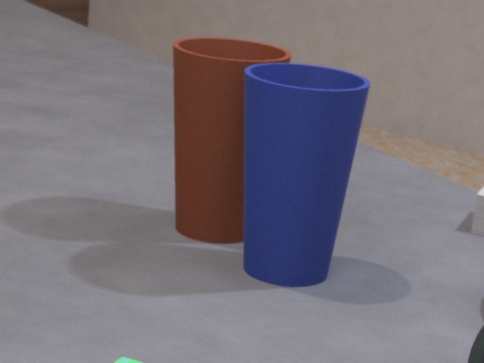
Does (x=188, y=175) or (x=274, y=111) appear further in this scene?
(x=188, y=175)

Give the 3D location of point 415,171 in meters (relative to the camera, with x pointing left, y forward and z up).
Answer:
(-0.127, 0.901, 0.007)

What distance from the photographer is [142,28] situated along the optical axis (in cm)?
474.8

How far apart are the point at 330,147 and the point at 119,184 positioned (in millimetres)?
214

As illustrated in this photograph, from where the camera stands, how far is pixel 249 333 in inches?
23.13

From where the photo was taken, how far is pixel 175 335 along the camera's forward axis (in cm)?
57.7

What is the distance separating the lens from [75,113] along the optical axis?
3.180 ft

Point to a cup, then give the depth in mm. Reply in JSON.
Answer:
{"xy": [297, 167], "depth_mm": 627}

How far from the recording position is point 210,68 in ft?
2.20

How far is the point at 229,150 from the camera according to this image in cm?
68.6

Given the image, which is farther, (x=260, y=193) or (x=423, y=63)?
(x=423, y=63)

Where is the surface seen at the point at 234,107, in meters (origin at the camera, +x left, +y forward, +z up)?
(0.004, 0.676, 0.041)

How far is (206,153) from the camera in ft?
2.26

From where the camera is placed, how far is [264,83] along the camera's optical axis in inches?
24.43

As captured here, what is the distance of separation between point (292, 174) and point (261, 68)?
6.7 cm

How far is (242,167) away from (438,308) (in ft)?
0.45

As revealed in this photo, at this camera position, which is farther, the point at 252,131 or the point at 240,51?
the point at 240,51

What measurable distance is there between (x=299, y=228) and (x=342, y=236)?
4.18 inches
